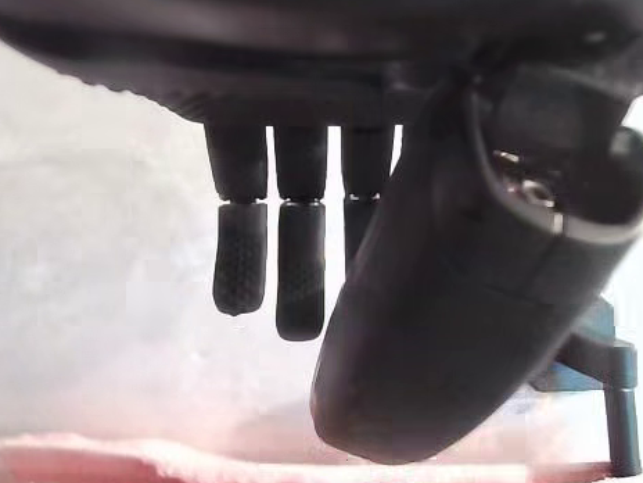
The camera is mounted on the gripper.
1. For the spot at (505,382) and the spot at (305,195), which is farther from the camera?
The spot at (305,195).
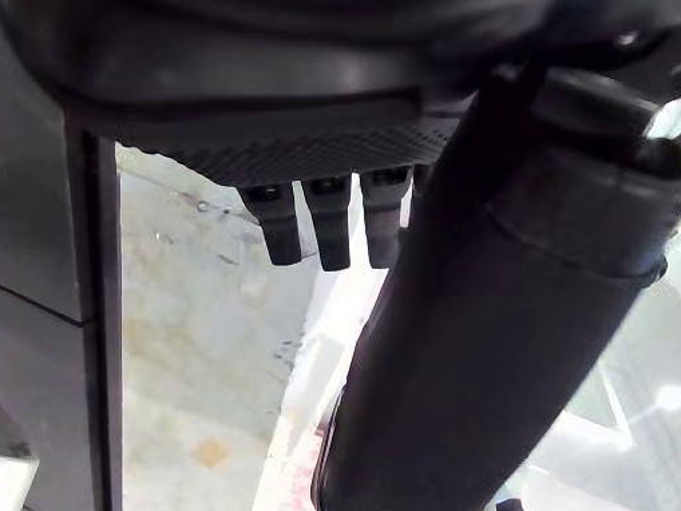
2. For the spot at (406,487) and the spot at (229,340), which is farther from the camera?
The spot at (229,340).
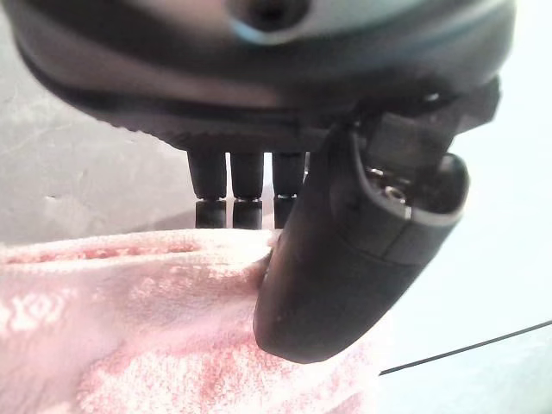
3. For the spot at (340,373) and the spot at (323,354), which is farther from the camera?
The spot at (340,373).
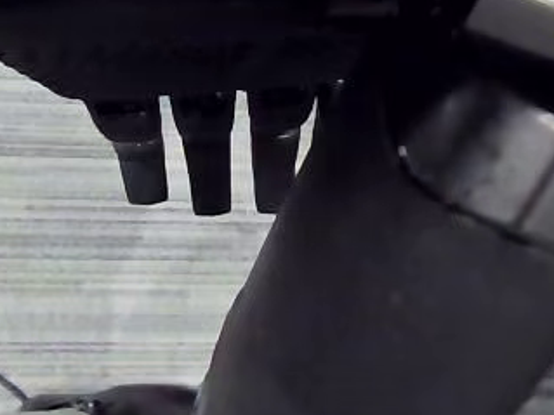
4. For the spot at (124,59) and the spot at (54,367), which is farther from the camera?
The spot at (54,367).
